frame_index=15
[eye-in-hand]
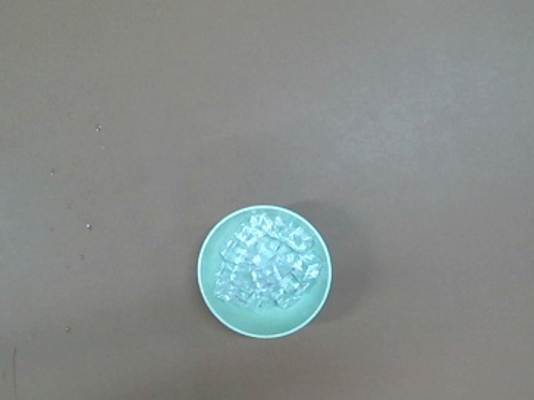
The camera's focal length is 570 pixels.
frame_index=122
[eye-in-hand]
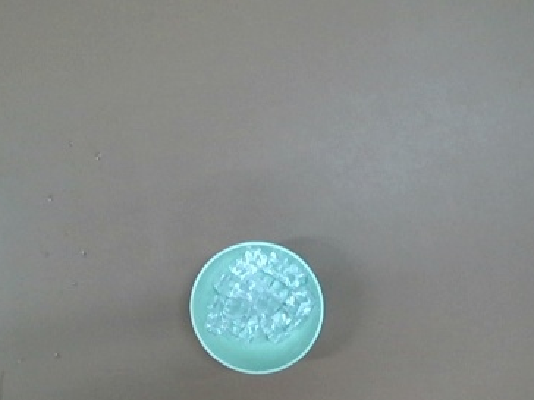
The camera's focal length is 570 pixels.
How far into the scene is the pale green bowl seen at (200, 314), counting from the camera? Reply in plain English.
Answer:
22.9 inches or so.
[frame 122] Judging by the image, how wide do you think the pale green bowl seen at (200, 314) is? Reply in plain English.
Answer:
Around 5.4 inches across.
